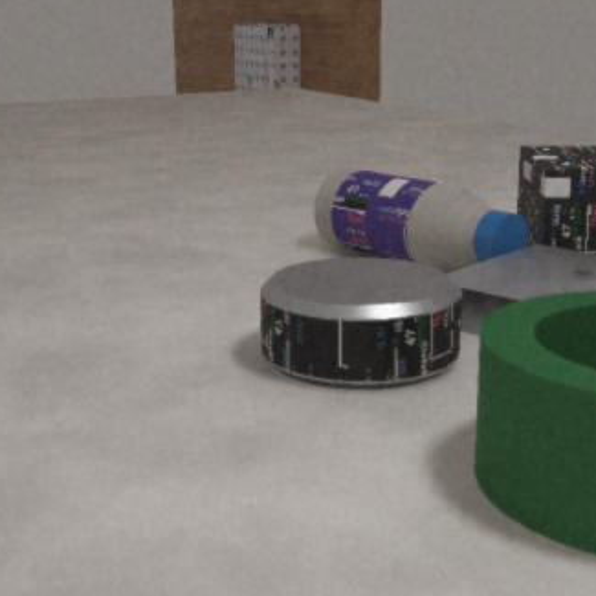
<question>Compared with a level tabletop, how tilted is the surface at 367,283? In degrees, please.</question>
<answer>~0 deg</answer>
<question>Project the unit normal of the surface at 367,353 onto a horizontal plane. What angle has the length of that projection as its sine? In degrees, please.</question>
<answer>~90 deg</answer>
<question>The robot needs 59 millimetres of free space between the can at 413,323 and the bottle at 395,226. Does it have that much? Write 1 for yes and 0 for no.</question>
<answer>1</answer>
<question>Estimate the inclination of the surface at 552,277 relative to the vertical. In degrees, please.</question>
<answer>~89 deg</answer>
